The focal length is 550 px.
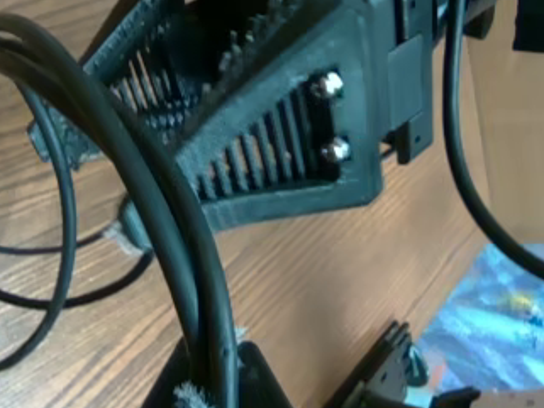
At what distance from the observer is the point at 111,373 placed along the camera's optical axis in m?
0.38

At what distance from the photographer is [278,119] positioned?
5.85 inches

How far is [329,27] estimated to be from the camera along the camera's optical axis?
138mm

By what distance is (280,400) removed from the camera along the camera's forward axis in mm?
72

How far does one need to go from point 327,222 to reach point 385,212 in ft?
0.42

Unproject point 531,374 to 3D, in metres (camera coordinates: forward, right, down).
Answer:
(1.091, 0.484, 0.320)

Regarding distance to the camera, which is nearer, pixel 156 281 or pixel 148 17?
pixel 148 17

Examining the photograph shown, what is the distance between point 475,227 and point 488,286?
0.20 metres

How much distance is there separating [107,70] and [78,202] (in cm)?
18.8

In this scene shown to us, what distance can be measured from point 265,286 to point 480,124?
2.007 ft

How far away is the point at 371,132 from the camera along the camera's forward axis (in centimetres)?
15.9

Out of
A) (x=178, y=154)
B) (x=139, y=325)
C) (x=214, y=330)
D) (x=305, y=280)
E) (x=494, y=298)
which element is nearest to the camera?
(x=214, y=330)

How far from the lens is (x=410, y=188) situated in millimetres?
744

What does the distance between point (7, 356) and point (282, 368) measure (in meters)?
0.28

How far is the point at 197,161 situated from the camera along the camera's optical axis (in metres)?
0.14

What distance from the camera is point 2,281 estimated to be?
31.3cm

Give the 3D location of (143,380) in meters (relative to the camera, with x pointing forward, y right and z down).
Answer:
(0.398, -0.093, 0.127)

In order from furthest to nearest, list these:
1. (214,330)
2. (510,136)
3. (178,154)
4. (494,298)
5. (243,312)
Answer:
(494,298) > (510,136) > (243,312) > (178,154) > (214,330)

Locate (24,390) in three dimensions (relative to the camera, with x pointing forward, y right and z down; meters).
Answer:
(0.326, -0.149, 0.112)

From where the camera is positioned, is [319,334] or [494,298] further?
[494,298]

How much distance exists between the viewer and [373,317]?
66.5 centimetres

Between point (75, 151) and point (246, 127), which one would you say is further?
point (75, 151)

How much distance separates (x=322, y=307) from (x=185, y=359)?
0.51 metres
